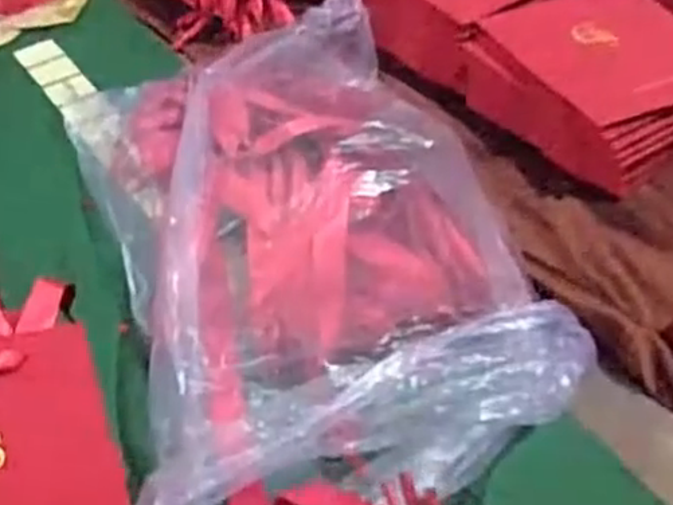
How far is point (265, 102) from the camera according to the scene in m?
0.67

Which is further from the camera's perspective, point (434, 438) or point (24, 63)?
point (24, 63)

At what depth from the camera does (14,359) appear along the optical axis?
0.47 meters

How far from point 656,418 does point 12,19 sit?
59.1 centimetres

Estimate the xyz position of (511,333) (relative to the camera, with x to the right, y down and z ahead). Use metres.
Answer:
(0.082, 0.039, 0.473)

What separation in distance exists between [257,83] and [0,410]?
31.8 cm

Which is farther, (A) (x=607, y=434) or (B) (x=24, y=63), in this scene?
(B) (x=24, y=63)

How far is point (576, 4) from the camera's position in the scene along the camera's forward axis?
78.7cm

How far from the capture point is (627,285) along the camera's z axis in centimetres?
63.0

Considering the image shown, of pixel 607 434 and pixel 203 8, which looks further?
pixel 203 8

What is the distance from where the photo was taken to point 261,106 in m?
0.66

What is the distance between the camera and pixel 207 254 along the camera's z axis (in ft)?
1.93

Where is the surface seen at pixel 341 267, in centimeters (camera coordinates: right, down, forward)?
(0.1, 0.9, 58.0)

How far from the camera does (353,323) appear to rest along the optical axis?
55.6cm

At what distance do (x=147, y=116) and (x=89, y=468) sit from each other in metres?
0.31

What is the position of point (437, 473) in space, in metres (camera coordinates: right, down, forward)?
(0.051, 0.119, 0.517)

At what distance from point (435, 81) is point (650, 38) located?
6.28 inches

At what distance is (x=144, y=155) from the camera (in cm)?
65.9

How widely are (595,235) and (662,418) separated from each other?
0.15 metres

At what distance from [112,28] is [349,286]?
422 millimetres

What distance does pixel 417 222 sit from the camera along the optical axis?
1.934 ft
